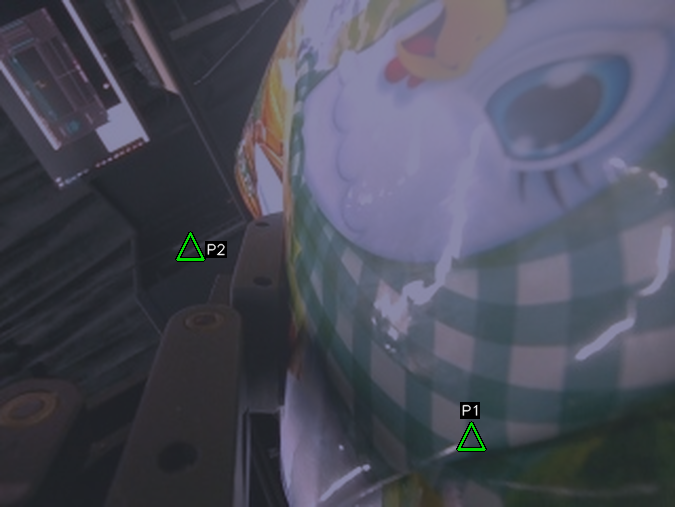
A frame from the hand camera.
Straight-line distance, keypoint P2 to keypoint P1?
208 centimeters
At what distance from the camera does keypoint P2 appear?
203 centimeters
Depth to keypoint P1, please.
6 centimeters
